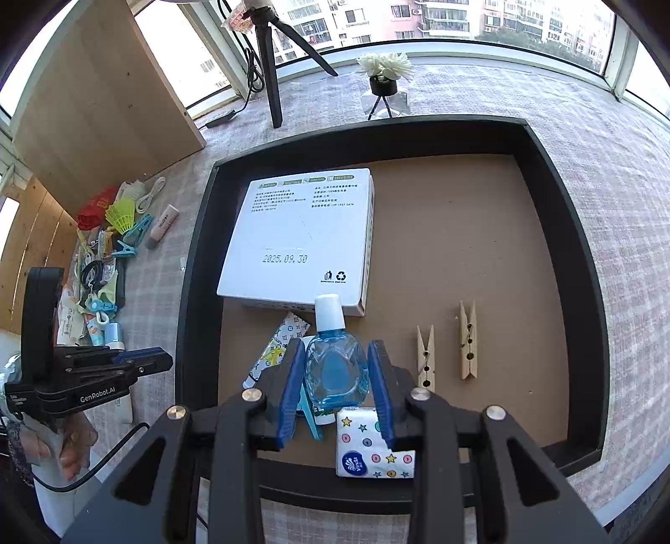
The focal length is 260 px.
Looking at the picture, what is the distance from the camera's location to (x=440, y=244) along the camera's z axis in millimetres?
199

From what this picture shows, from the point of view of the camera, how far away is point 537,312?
0.160 metres

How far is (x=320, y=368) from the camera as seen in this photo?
114 mm

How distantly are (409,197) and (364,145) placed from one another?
0.221 ft

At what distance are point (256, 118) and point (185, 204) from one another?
0.172 m

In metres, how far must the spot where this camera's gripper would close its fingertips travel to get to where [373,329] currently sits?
0.070

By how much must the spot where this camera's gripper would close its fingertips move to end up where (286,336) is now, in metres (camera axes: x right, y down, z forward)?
(-0.039, 0.007, 0.068)

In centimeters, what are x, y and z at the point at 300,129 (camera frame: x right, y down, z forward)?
(-4.5, -19.8, 29.4)

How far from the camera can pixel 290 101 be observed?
1.067ft

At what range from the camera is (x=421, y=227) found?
8.17 inches

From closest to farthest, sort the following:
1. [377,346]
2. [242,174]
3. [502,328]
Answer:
1. [377,346]
2. [502,328]
3. [242,174]

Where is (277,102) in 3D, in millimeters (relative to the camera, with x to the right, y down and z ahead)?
(-77, -240, 282)

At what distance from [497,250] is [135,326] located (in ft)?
1.391

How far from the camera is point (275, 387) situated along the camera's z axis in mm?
85

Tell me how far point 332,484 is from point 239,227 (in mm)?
219

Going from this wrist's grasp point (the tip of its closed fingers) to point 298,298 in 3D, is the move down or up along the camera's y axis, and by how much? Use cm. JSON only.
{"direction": "up", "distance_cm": 2.4}

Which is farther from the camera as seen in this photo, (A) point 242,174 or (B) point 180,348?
(A) point 242,174

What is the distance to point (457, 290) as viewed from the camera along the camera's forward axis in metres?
0.185

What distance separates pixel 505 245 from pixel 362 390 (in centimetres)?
17.0

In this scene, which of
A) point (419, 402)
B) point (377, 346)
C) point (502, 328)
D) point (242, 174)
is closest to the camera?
point (419, 402)

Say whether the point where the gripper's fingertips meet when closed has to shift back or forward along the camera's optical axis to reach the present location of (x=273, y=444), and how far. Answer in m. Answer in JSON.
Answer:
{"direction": "back", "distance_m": 0.065}

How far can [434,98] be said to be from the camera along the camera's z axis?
0.852 feet

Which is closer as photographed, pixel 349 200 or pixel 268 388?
pixel 268 388

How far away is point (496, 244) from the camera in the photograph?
186 mm

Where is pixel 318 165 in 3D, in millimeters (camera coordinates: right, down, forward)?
(-17, -119, 247)

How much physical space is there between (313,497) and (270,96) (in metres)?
0.420

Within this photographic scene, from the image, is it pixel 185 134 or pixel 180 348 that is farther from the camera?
pixel 185 134
